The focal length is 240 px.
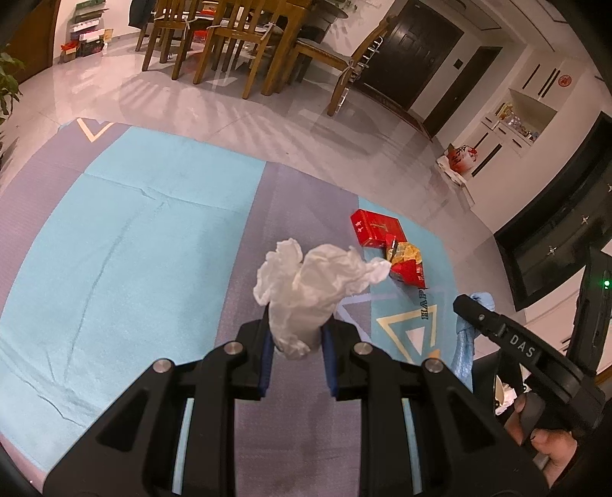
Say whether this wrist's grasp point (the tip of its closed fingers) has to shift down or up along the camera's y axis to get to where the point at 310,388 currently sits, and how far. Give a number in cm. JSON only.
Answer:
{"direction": "down", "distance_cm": 10.4}

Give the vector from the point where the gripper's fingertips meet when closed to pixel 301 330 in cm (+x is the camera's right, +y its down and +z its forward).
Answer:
(0.2, 0.1, -3.5)

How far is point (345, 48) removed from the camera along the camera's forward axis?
2.054 meters

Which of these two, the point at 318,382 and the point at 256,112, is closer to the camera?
the point at 318,382

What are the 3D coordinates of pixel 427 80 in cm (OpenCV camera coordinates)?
(230.3, -295.8, 291.4)

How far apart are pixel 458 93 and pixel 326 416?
4462 mm

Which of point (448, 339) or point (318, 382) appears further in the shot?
point (448, 339)

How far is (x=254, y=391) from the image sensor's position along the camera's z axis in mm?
63

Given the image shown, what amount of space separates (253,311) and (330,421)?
13.8 centimetres

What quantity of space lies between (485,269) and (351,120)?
153.0 cm

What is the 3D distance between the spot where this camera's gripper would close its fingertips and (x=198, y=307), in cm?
11.8

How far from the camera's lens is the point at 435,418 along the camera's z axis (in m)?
0.042

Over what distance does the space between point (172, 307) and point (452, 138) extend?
3.462m

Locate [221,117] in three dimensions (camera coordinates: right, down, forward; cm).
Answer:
(-36.6, -62.2, 97.5)

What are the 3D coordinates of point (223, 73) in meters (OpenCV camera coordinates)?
(-0.553, -1.296, 1.348)

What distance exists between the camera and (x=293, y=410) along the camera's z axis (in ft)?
0.592

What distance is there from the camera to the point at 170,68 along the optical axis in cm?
117.2

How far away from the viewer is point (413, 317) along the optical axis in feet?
0.985

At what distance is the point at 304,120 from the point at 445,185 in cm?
142.9

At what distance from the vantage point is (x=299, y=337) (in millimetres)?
96

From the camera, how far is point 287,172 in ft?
1.172

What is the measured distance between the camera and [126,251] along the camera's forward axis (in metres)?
0.195

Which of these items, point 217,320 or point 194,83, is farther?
point 194,83

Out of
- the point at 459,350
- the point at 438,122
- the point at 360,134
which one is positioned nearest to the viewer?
the point at 459,350

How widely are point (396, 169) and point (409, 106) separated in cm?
318.3

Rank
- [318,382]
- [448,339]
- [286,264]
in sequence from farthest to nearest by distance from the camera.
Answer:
1. [448,339]
2. [318,382]
3. [286,264]

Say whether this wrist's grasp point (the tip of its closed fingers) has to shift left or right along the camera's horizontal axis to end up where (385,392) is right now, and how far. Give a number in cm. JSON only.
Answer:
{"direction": "right", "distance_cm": 2.5}
